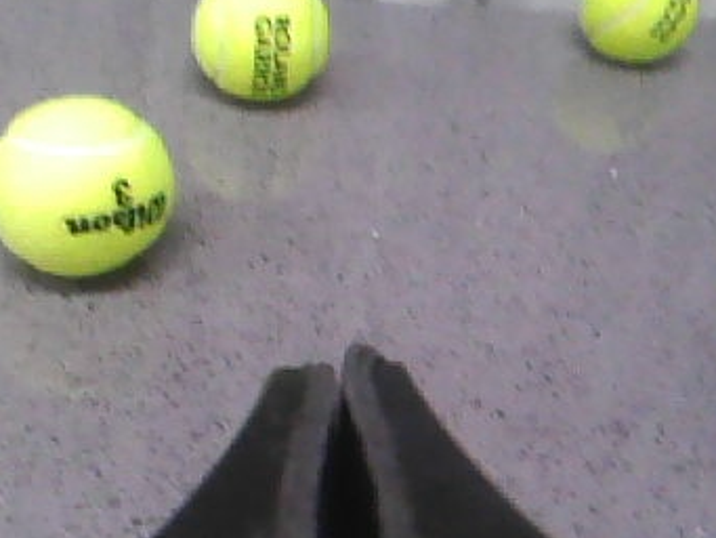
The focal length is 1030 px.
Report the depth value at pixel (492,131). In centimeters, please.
roughly 52.1 cm
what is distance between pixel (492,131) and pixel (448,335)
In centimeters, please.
roughly 16.1 cm
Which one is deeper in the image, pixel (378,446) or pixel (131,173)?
pixel (131,173)
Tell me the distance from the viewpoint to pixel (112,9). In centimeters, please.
roughly 58.5 cm
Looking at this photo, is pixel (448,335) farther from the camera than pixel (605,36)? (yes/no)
no
